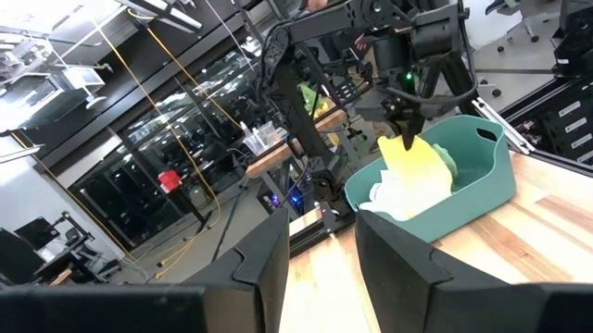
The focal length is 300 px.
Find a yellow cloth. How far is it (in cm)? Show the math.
Location: (417, 166)
Edge pixels: (395, 177), (445, 164)
Apparent span = √((445 - 395)² + (177 - 164)²) = 52 px
True span ≈ 9.2 cm
Distance from the camera = focal length · true span / apparent span = 300 · 9.2 / 52 = 53.1 cm
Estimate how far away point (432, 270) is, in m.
0.06
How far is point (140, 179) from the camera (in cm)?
469.1
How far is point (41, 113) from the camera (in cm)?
392.7
